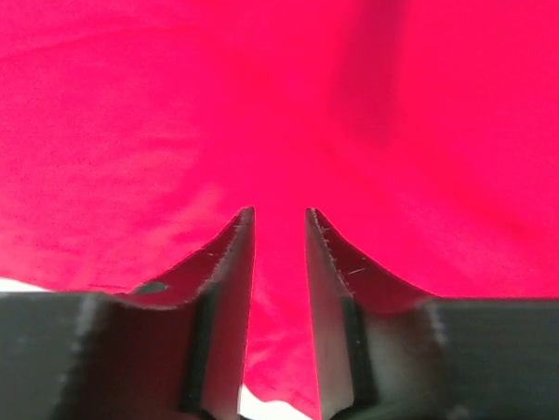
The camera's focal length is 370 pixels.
Input: Depth reading at the spot at pixel (296, 201), in inches?
Output: 8.1
Input: camera distance: the spot at pixel (391, 294) less than the spot at pixel (481, 251)? Write 1 for yes and 0 for no.
Output: 1
Input: How far back from the lens is the spot at pixel (301, 30), in inches?
Output: 6.7
Input: I'd like to know the distance between the spot at pixel (481, 251) and the spot at pixel (301, 30). [inches]
Output: 5.6
Input: If you stretched a string from the spot at pixel (391, 294) straight to the spot at pixel (22, 132), how long would it be, in inches?
Output: 11.1
